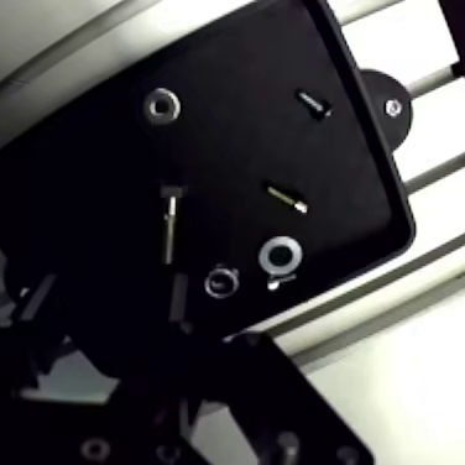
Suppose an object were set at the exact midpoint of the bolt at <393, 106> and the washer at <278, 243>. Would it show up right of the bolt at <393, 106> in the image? No
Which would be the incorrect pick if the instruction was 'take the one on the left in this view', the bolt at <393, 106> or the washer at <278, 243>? The bolt
